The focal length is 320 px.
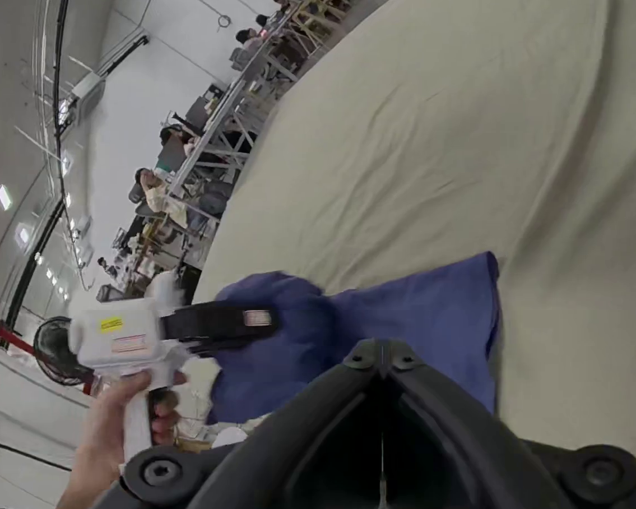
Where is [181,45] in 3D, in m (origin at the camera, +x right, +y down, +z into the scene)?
(-3.956, -5.287, 6.875)

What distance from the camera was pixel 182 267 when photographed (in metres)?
2.21

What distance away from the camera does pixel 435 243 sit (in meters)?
0.36

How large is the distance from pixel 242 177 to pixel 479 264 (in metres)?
1.30

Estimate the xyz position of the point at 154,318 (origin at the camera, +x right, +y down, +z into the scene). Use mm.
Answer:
(-162, 67, 291)

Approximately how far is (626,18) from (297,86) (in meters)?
1.47

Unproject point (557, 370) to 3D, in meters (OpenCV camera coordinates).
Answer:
(0.186, 0.104, 0.199)

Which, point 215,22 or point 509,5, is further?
point 215,22

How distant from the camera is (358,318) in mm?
387

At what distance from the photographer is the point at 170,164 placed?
8.058 feet

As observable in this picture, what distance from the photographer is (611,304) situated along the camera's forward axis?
17.6 centimetres

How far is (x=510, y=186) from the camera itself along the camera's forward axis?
294 mm

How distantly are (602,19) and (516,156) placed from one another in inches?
9.99

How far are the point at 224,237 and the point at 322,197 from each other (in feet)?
2.21

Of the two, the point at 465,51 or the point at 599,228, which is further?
the point at 465,51

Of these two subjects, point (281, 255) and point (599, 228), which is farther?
point (281, 255)

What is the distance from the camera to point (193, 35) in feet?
21.49

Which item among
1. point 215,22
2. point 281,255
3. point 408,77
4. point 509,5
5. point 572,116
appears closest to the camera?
point 572,116

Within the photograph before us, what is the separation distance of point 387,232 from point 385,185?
9.3 centimetres

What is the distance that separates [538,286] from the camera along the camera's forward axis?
0.773ft

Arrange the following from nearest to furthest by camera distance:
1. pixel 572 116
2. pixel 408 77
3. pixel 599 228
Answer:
pixel 599 228 < pixel 572 116 < pixel 408 77

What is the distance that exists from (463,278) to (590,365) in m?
0.15

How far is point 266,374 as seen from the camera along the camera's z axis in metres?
0.34
